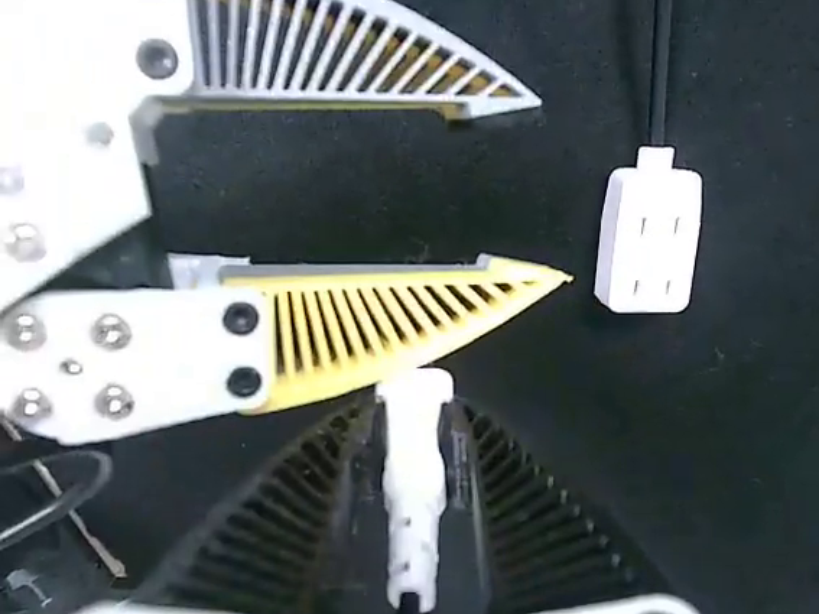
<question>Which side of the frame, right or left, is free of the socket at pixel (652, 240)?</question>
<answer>left</answer>
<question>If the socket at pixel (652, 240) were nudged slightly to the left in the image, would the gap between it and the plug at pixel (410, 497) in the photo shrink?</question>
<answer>yes</answer>
